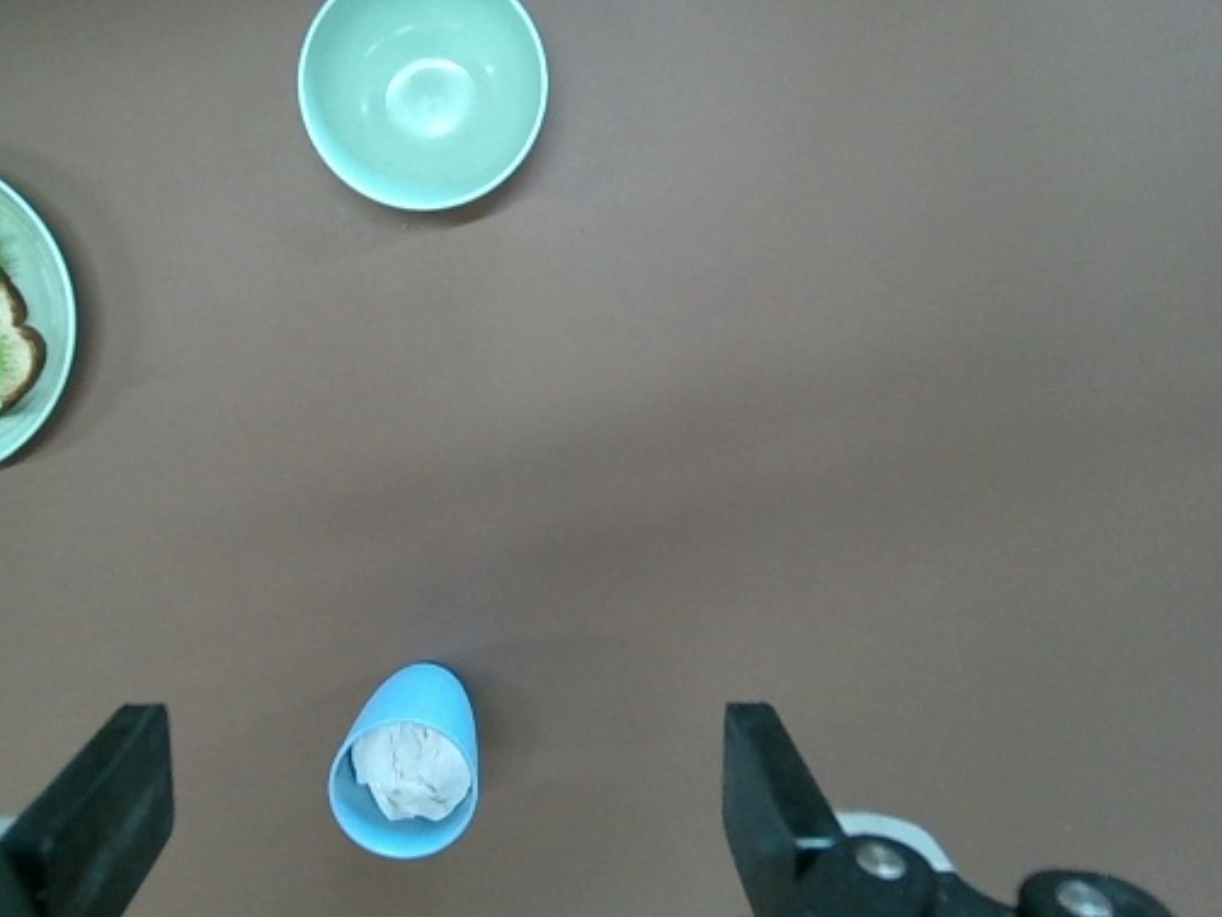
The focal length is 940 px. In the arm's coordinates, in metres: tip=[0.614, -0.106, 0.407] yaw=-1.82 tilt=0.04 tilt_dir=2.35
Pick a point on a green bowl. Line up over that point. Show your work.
Green bowl: at (423, 81)
Going straight down, the gripper lands at: (506, 390)
Gap right in the image ≈ -0.044 m
Gap up in the image ≈ 0.183 m
Image right, in the arm's axes = (cos(yaw), sin(yaw)) = (cos(-1.82), sin(-1.82)) = (-0.247, -0.969)
Image up, in the arm's axes = (-sin(yaw), cos(yaw)) = (0.969, -0.247)
Move = gap right * image right + gap up * image up = -0.044 * (-0.247, -0.969) + 0.183 * (0.969, -0.247) = (0.188, -0.003) m
Target = tip + move = (0.614, -0.106) + (0.188, -0.003) = (0.802, -0.109) m
Distance to move = sqrt(0.188^2 + (-0.003)^2) = 0.188 m
Lined up already (within 0.02 m)? 0.188 >= 0.02, so no
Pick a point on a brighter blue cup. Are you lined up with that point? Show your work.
Brighter blue cup: at (423, 692)
Going straight down, the gripper lands at: (506, 390)
Gap right in the image ≈ -0.050 m
Gap up in the image ≈ -0.166 m
Image right, in the arm's axes = (cos(yaw), sin(yaw)) = (cos(-1.82), sin(-1.82)) = (-0.247, -0.969)
Image up, in the arm's axes = (-sin(yaw), cos(yaw)) = (0.969, -0.247)
Move = gap right * image right + gap up * image up = -0.050 * (-0.247, -0.969) + (-0.166) * (0.969, -0.247) = (-0.149, 0.089) m
Target = tip + move = (0.614, -0.106) + (-0.149, 0.089) = (0.465, -0.017) m
Distance to move = sqrt((-0.149)^2 + 0.089^2) = 0.174 m
Lined up (within 0.02 m)? 0.174 >= 0.02, so no
